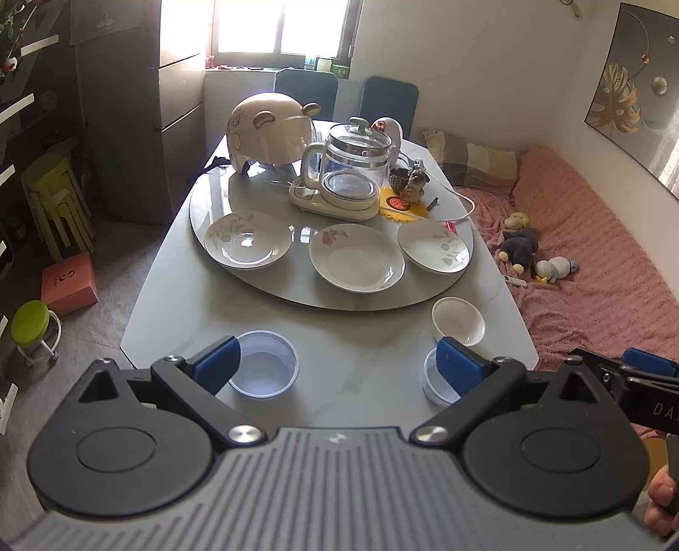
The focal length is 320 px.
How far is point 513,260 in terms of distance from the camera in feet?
4.589

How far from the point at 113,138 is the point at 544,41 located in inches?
107.19

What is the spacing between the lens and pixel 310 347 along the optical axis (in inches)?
21.58

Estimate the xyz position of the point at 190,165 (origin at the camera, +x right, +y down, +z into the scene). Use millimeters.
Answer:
(-923, -636, 1782)

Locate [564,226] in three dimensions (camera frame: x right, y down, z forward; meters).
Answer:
(1.308, -0.238, 1.494)

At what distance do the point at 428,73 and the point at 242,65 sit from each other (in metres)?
1.177

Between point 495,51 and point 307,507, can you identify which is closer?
point 307,507

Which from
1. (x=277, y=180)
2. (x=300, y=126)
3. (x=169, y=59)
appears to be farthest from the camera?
(x=169, y=59)

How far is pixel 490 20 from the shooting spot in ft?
4.437

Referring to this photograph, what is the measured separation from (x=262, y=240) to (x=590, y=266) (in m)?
1.588

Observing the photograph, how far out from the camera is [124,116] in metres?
1.247

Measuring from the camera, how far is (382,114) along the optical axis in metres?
1.802

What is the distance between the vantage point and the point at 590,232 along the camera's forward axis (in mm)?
1329

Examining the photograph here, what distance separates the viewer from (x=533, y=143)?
189.8 centimetres

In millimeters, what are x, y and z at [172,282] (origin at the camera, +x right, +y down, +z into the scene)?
(-338, 31, 595)

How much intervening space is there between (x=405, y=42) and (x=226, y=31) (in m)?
1.115

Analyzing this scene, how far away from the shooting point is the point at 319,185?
0.770 m

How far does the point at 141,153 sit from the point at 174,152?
0.642 ft

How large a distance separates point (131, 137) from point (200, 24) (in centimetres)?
76.1

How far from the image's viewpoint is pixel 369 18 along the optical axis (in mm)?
1446

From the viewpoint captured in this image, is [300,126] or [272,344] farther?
[300,126]

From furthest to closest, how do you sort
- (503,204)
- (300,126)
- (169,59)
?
1. (503,204)
2. (169,59)
3. (300,126)

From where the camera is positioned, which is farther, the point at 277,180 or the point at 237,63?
the point at 237,63
